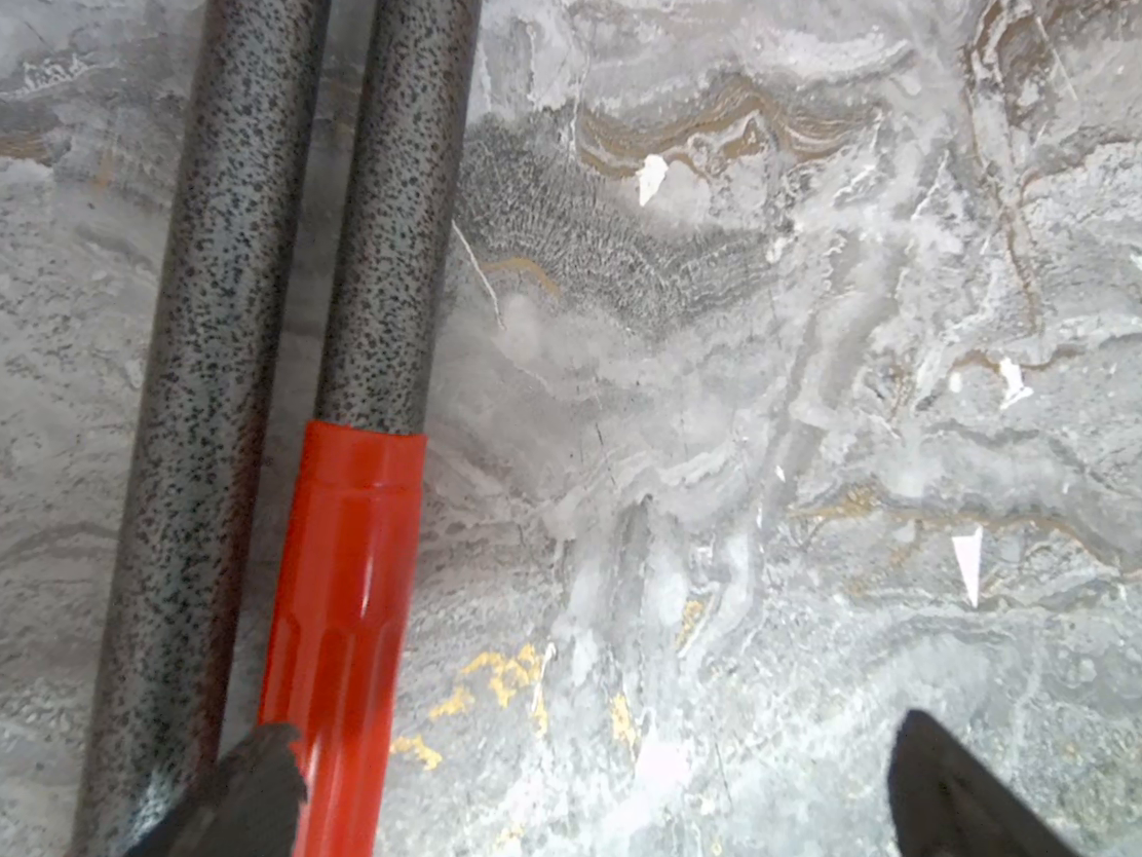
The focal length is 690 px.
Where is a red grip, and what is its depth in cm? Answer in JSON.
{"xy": [353, 521], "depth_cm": 13.3}
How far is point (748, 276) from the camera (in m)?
0.18
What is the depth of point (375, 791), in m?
0.14
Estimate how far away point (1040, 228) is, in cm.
20.1
